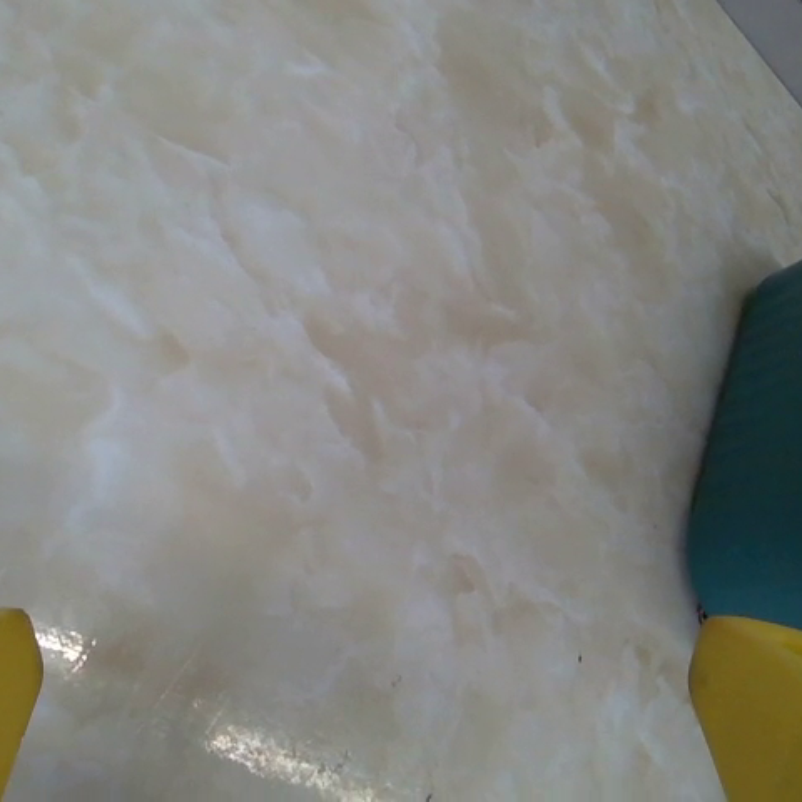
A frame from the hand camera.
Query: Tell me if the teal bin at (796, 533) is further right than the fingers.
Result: Yes
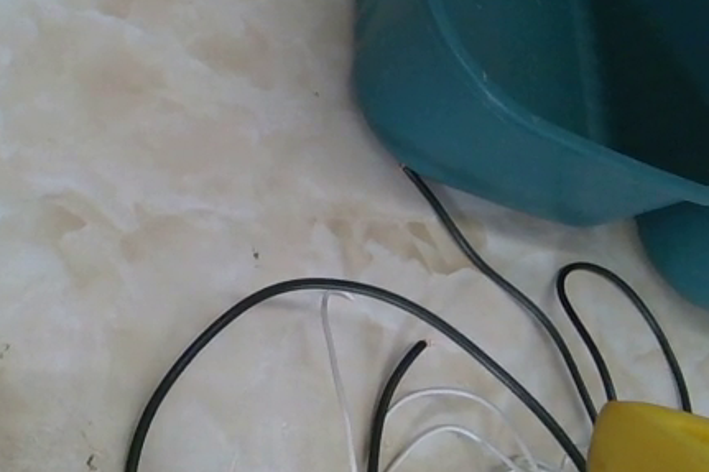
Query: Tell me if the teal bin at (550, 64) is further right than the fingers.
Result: Yes
